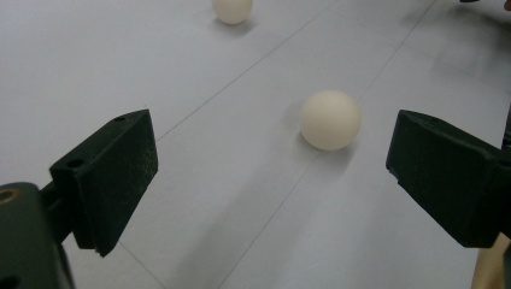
The white ball located at (330, 111) is approximately 1.5 inches in width.
